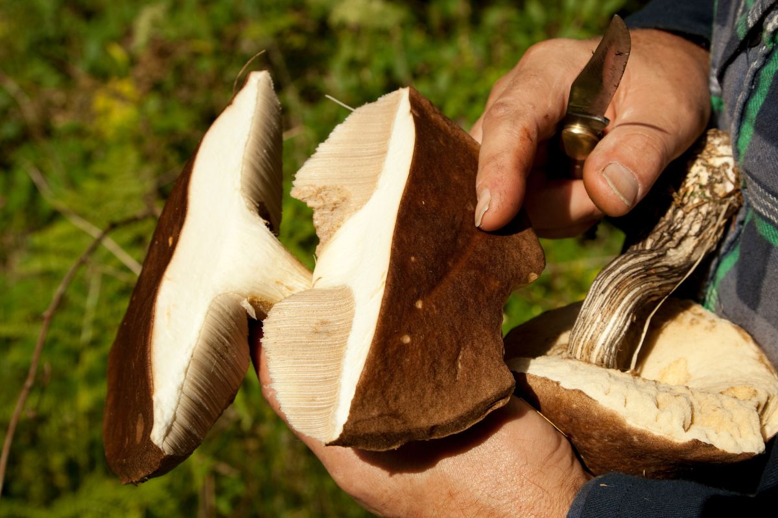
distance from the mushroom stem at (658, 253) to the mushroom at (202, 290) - 17.4cm
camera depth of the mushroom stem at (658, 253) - 33.8cm
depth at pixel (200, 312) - 30.4cm
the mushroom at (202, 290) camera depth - 30.9cm
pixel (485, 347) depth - 28.7cm
